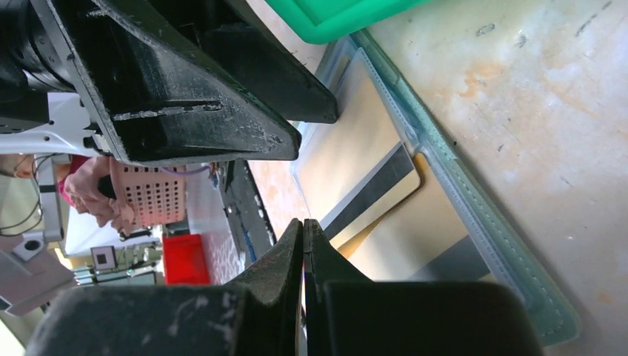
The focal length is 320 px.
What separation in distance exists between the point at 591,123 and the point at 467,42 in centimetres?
4.5

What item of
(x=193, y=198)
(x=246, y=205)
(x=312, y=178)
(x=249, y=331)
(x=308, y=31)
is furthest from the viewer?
(x=193, y=198)

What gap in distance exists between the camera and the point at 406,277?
13.7 cm

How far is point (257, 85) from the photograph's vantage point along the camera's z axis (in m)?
0.168

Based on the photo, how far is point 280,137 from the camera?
12.6 centimetres

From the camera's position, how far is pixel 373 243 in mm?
156

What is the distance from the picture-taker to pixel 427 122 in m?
0.120

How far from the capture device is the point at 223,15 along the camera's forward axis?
0.157m

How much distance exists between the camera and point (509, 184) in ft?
0.315

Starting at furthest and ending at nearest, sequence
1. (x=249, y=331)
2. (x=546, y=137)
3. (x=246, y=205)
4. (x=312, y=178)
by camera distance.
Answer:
(x=246, y=205)
(x=312, y=178)
(x=546, y=137)
(x=249, y=331)

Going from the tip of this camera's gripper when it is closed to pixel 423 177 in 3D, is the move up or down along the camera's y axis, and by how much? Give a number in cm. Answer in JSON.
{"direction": "up", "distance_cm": 2.1}

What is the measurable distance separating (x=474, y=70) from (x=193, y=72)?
99 mm

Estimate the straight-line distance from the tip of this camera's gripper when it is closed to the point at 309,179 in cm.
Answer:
6.1

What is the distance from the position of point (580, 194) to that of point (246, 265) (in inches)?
13.26

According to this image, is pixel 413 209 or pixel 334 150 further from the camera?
pixel 334 150

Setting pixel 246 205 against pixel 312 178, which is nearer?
pixel 312 178

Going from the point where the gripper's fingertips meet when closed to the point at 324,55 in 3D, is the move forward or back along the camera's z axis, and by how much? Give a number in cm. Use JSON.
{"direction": "forward", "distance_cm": 3.4}

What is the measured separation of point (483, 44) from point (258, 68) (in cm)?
10.5

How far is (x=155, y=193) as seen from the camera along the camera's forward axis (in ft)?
2.831

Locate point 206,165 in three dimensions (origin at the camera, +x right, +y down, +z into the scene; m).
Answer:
(-0.184, -0.025, 0.546)

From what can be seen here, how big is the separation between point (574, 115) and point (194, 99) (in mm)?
126

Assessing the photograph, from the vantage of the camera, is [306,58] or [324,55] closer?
[324,55]

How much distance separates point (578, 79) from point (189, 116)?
132 mm

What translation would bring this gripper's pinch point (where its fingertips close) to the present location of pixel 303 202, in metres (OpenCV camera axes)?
(-0.004, -0.005, 0.080)

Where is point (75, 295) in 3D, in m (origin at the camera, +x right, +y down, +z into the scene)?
(-0.025, 0.012, 0.034)

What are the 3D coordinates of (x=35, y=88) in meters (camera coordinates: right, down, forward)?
(-0.167, -0.055, 0.190)

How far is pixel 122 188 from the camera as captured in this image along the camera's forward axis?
0.803 meters
